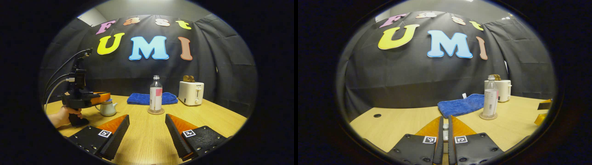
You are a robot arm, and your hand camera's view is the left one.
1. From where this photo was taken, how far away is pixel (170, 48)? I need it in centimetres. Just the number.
58.9
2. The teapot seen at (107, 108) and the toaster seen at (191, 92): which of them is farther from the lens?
toaster
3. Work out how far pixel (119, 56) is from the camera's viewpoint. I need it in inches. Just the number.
23.3
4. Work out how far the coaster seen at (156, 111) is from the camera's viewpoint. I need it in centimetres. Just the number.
32.9
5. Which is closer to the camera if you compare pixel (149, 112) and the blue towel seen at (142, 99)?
pixel (149, 112)
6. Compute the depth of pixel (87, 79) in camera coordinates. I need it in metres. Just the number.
0.570
